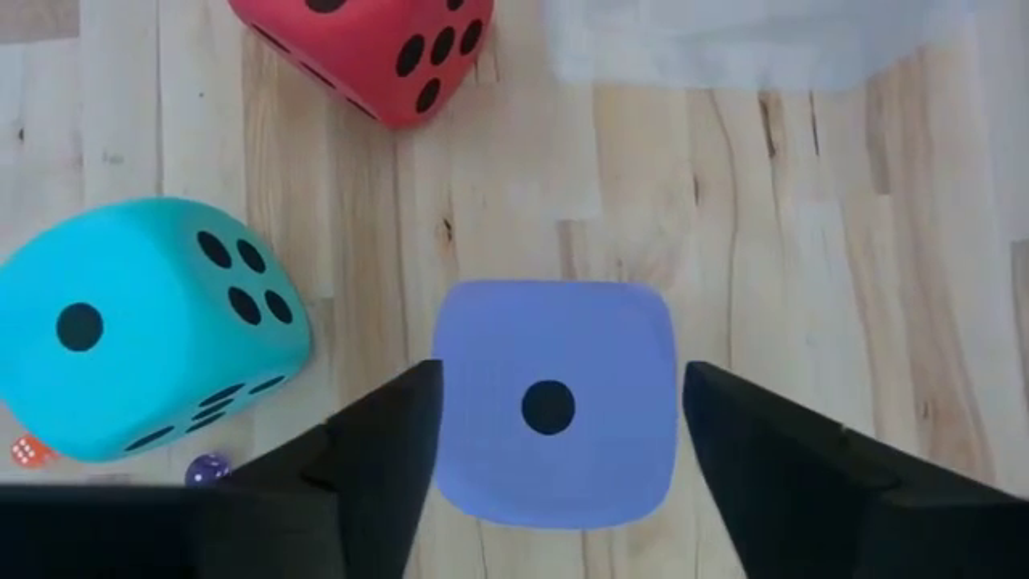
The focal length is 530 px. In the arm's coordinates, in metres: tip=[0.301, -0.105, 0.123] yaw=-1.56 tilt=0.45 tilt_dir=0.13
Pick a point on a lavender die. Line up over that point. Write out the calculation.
Lavender die: at (553, 401)
Where the gripper would land: (561, 366)
Error right in the picture ≈ -0.002 m
Error up in the picture ≈ -0.011 m
Picture right, in the arm's axes = (cos(yaw), sin(yaw)) = (cos(-1.56), sin(-1.56)) = (0.011, -1.000)
Picture up, in the arm's axes = (-sin(yaw), cos(yaw)) = (1.000, 0.011)
Move = error right × picture right + error up × picture up = -0.002 × (0.011, -1.000) + (-0.011) × (1.000, 0.011) = (-0.011, 0.002) m
Target = tip + move = (0.301, -0.105) + (-0.011, 0.002) = (0.290, -0.103) m
Length of the move = √((-0.011)² + 0.002²) = 0.011 m
Lined up before moving (within 0.02 m)? 0.011 < 0.02, so yes
